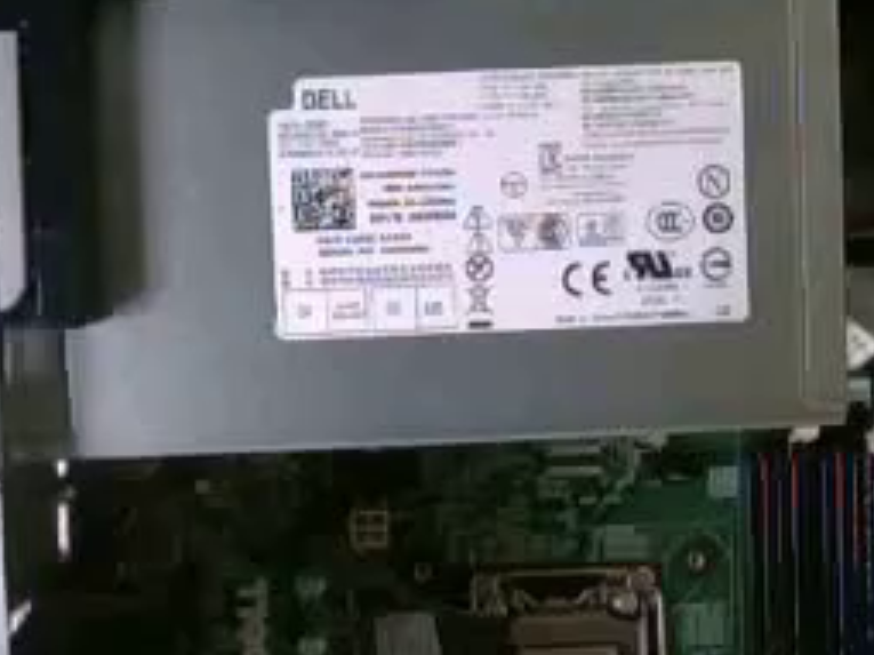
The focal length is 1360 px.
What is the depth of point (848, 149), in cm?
37.8
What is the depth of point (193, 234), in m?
0.223
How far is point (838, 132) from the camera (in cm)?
22.3
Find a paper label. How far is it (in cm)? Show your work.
Position in the image: (443, 200)
Edge pixels: (271, 210), (740, 192)
Span in pixels = √((740 − 271)² + (210 − 192)²) = 469 px
True span ≈ 7.7 cm
Depth = focal length × true span ÷ span in pixels = 1360 × 7.7 ÷ 469 = 22.3 cm
